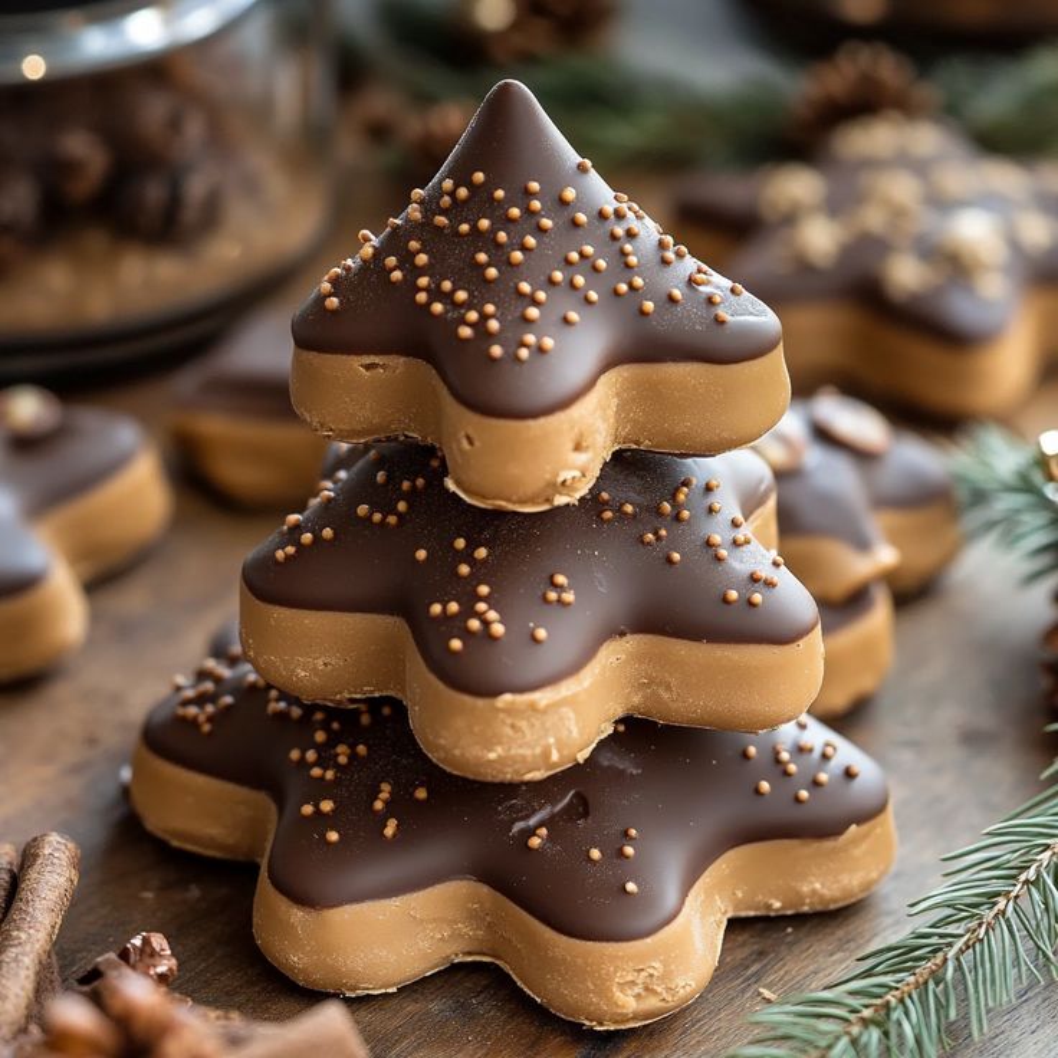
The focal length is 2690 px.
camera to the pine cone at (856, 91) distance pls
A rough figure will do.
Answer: 727 millimetres.
